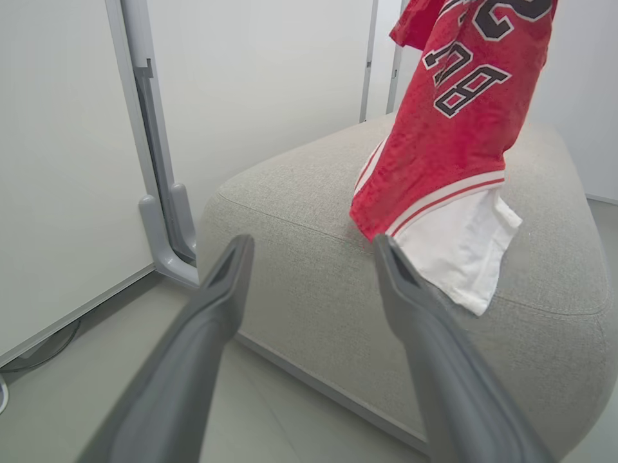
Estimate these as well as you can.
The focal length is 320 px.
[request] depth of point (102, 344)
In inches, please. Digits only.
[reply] 25.4
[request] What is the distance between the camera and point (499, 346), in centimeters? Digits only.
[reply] 28.3
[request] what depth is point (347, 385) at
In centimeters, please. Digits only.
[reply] 42.0
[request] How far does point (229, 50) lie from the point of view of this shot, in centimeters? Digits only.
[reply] 72.9
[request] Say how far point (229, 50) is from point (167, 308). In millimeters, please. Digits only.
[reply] 621
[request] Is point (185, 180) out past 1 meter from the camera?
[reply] nope
